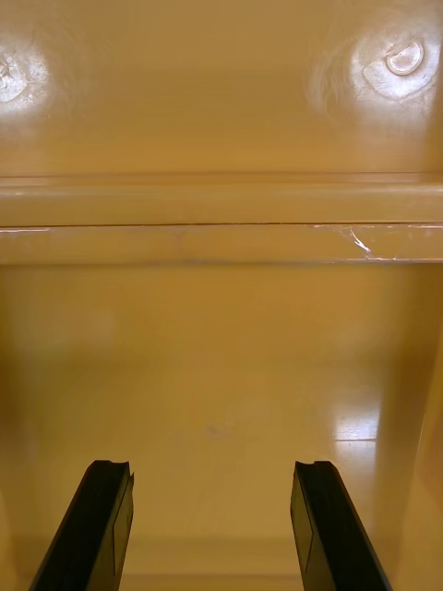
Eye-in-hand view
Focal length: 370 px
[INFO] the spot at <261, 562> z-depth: 28cm.
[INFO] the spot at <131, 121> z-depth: 19cm.
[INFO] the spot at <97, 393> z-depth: 24cm.
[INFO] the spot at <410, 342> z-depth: 23cm.
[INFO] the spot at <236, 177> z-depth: 20cm.
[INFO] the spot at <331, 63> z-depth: 18cm.
